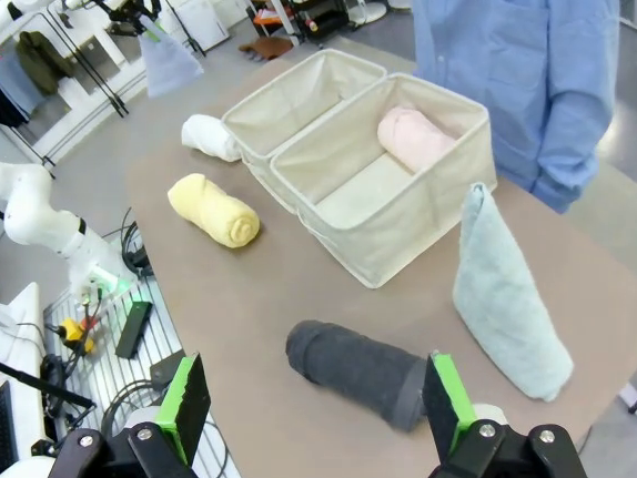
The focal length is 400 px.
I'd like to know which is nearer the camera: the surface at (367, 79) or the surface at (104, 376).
surface at (367, 79)
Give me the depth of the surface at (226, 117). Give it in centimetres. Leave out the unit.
76.5
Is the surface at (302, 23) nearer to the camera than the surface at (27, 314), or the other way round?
surface at (27, 314)
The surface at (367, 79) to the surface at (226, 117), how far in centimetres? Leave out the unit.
28.7
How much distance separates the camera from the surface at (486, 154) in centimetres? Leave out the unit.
53.8
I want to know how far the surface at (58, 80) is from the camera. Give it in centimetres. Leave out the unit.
329.4
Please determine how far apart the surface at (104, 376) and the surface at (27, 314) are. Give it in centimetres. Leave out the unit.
41.1
